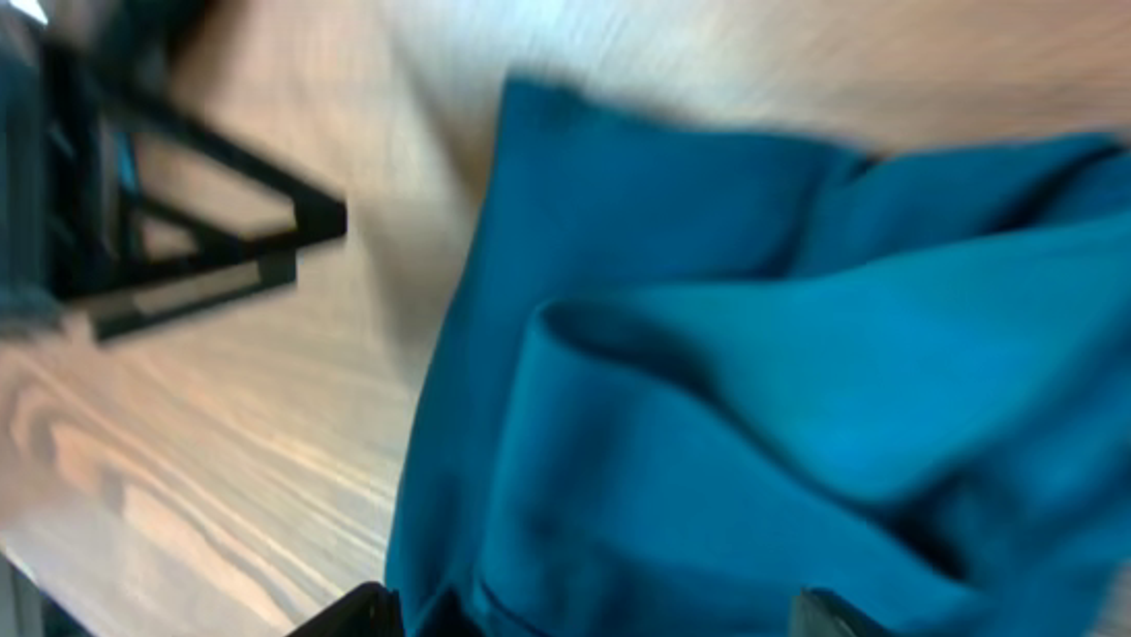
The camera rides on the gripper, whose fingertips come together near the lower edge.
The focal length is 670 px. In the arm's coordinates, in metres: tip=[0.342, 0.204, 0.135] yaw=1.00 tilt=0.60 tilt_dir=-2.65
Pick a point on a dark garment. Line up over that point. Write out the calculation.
Dark garment: pixel (811, 360)
Going straight down, the gripper lands at: (818, 427)
Error right in the image ≈ -0.003 m
Error up in the image ≈ 0.021 m
Image right, in the arm's axes = (cos(yaw), sin(yaw)) = (cos(1.00), sin(1.00)) = (0.540, 0.841)
Image up, in the arm's axes = (-sin(yaw), cos(yaw)) = (-0.841, 0.540)
Move = error right × image right + error up × image up = -0.003 × (0.540, 0.841) + 0.021 × (-0.841, 0.540) = (-0.019, 0.009) m
Goal = tip + move = (0.342, 0.204) + (-0.019, 0.009) = (0.323, 0.213) m
Length of the move = √((-0.019)² + 0.009²) = 0.021 m
Lined up already (within 0.02 m)? 0.021 ≥ 0.02, so no
